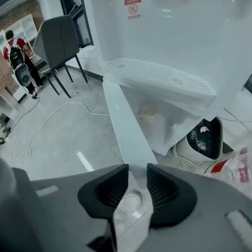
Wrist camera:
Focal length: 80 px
Find the real distance, not the image one, between the point at <99, 57> and the white cabinet door located at <126, 126>.
[1] 18.5 cm [2] 10.3 cm
Answer: [1]
What distance separates the white cabinet door located at <126, 126> from the camera?
[1] 27.3 cm [2] 7.1 cm [3] 53.5 cm [4] 13.9 cm
Answer: [4]
Roughly how much farther back than the point at <122, 173> is the point at <134, 138>?
[1] 3.4 cm [2] 1.6 cm
Answer: [1]
